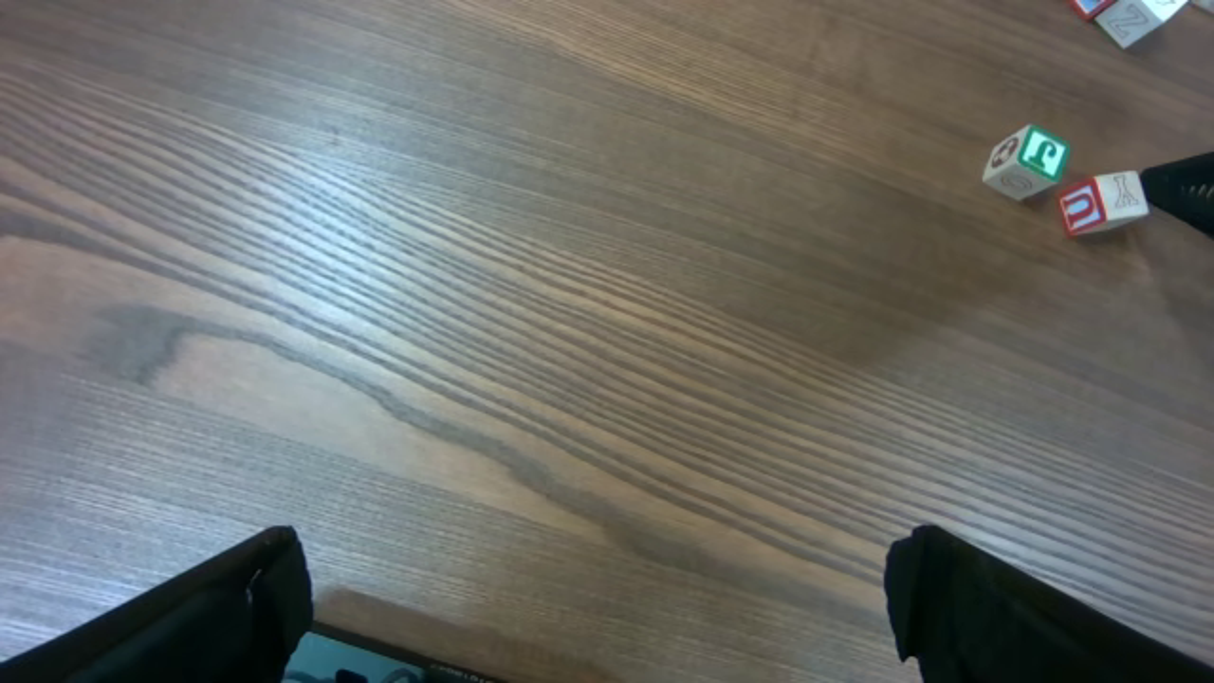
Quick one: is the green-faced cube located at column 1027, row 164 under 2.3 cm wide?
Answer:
no
